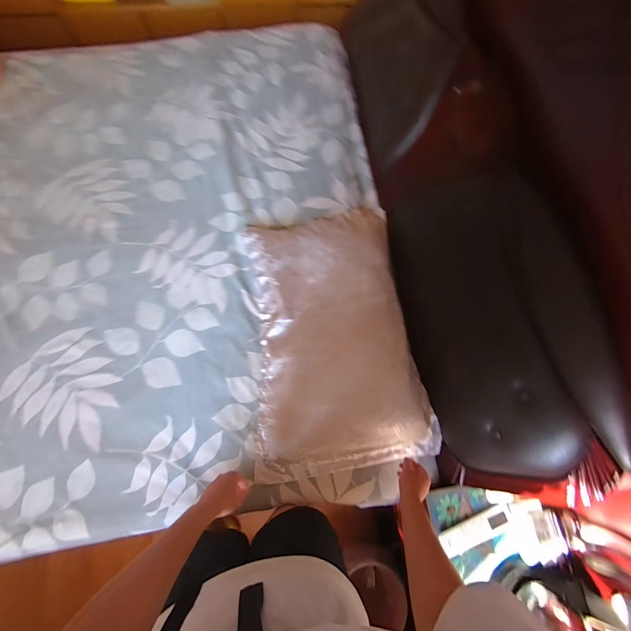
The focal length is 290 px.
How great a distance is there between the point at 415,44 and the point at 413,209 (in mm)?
489

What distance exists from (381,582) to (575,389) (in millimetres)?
1014

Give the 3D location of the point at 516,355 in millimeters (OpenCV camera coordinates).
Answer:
(421, 83, 615)

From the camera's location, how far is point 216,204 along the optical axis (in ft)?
3.24

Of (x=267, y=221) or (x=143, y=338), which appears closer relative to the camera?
(x=143, y=338)

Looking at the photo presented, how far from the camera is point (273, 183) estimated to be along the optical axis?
101.4 cm

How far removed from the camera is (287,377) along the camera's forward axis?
784mm

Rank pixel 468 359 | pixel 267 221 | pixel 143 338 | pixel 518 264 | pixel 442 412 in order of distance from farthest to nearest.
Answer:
1. pixel 267 221
2. pixel 143 338
3. pixel 442 412
4. pixel 468 359
5. pixel 518 264

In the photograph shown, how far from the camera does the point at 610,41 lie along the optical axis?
48.5 centimetres

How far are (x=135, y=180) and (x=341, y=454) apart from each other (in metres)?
1.11

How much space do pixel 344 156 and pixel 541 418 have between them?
961 mm

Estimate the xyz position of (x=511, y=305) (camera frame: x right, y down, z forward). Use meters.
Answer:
(0.423, -0.021, 0.636)

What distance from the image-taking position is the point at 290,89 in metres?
1.11

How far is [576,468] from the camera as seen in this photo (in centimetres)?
55.5

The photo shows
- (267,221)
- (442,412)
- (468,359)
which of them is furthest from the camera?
(267,221)

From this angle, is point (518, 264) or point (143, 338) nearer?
point (518, 264)

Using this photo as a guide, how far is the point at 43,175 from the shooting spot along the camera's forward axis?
3.313 feet

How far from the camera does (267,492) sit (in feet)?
2.51

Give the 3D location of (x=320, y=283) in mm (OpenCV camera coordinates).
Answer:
(14, -93, 852)

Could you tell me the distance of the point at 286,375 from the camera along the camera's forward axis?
788 mm

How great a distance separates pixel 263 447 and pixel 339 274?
0.52 metres

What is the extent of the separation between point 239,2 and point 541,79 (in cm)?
169.3

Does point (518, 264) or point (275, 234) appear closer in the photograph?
point (518, 264)
